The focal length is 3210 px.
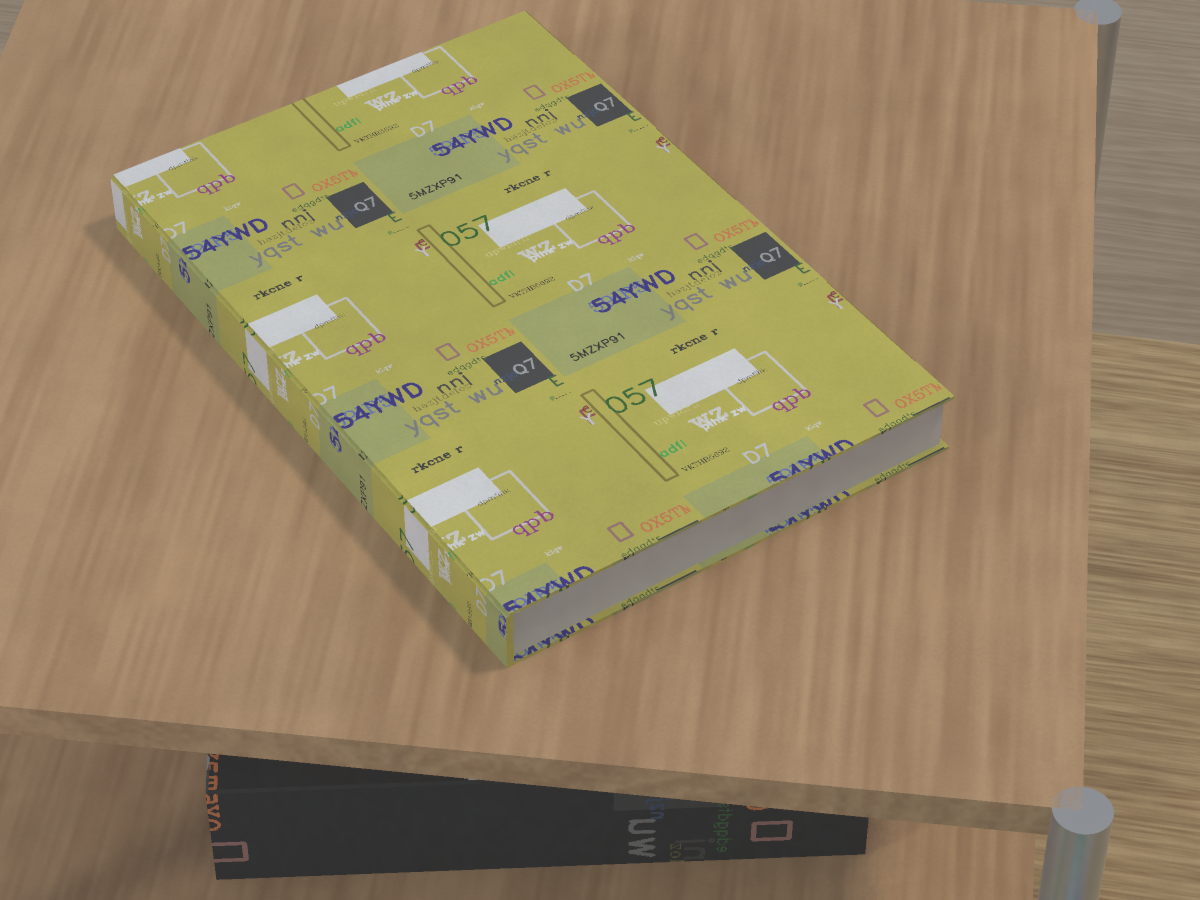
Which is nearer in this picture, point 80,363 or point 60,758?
point 80,363

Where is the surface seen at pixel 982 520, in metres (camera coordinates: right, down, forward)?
(0.095, 0.017, 0.796)

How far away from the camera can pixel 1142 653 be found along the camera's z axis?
1.154 meters

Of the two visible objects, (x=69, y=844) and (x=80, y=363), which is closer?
(x=80, y=363)

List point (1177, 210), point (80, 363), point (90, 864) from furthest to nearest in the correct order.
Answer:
point (1177, 210) → point (90, 864) → point (80, 363)

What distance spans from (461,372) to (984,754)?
0.167 metres

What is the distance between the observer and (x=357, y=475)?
0.793 meters

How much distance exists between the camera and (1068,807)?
730mm

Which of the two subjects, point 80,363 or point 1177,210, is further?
point 1177,210

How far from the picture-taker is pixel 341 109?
0.884 metres

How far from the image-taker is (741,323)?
32.31 inches

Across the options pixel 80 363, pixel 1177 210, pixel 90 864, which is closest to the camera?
pixel 80 363

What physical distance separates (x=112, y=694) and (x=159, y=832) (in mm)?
157

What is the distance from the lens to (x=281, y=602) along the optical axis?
2.542 ft

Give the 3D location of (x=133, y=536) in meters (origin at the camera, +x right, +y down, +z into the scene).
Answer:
(-0.115, 0.021, 0.791)

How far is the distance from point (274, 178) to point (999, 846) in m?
0.274

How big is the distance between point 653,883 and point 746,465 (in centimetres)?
15.9

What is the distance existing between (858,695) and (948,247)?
0.544ft

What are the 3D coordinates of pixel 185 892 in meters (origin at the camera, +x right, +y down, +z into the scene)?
(-0.115, 0.122, 0.887)

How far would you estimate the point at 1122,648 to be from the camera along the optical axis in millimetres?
1156

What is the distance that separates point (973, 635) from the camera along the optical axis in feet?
2.519

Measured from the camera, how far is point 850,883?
89.0cm

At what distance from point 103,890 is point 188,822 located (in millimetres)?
32
